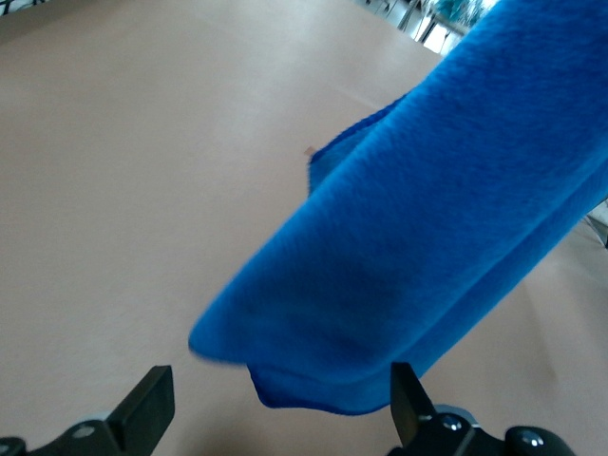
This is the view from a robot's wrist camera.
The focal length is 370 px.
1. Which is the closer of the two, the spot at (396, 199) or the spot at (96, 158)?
The spot at (396, 199).
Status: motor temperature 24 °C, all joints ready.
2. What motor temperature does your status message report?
24 °C
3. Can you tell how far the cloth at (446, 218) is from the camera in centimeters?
Approx. 15.6 cm.
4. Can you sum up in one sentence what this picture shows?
A folded blue cloth hangs over a plain beige surface, with the two dark fingers of my gripper at the bottom of the view.
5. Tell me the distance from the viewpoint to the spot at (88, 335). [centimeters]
Approx. 29.1 cm.
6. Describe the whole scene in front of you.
A soft blue cloth with a stitched edge comes in from the upper right and droops in folds across the view. Behind it is a broad, smooth beige surface, with bits of a blurry background showing along the top and right edges. My two black gripper fingers are open at the bottom.
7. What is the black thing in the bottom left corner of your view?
It is one of my gripper's fingers.
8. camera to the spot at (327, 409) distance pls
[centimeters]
Approx. 21.7 cm.
